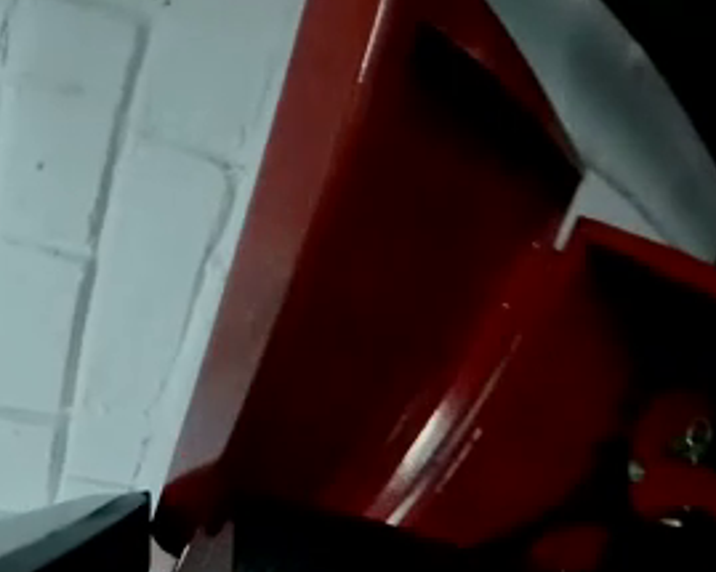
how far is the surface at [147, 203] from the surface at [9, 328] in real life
Just about 105 millimeters.
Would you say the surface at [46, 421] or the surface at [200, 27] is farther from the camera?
My answer is the surface at [46, 421].
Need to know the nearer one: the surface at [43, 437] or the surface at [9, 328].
It looks like the surface at [9, 328] is nearer.
